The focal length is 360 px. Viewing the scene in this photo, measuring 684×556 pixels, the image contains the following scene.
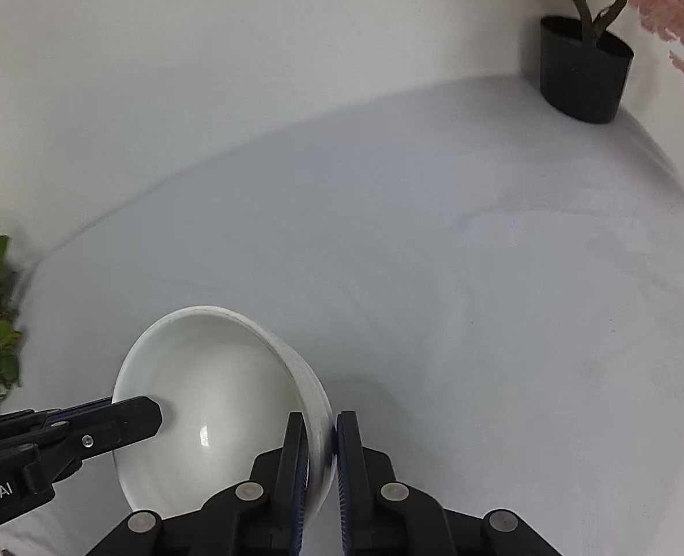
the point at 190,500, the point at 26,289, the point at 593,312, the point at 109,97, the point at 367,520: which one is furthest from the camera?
the point at 26,289

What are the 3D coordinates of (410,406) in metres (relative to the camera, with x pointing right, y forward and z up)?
(0.037, 0.176, -0.067)

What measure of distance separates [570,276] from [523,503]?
0.432ft

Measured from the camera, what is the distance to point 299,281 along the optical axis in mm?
237

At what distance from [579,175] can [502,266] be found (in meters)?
0.11

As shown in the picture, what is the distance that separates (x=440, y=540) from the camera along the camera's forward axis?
0.179 ft

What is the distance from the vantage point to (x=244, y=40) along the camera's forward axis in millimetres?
242

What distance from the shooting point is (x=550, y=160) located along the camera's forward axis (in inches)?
9.04

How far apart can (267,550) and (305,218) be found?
0.23 m

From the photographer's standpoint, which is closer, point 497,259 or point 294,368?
point 294,368

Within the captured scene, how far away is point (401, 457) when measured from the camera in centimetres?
16.4

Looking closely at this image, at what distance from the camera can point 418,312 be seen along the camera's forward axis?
0.20 m

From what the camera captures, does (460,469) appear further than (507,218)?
No

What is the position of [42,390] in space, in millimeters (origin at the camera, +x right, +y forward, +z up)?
(-336, 279, -111)

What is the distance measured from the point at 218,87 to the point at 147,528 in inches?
12.65

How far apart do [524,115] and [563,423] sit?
25.0cm

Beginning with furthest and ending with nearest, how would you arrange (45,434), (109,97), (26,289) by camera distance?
(26,289)
(109,97)
(45,434)

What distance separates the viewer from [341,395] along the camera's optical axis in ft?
0.62

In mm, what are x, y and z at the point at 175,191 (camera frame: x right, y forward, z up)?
(-176, 346, 98)

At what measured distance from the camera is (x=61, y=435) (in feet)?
0.32

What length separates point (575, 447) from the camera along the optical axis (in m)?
0.14

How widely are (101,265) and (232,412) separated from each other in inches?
11.64

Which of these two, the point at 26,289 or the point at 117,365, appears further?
the point at 26,289
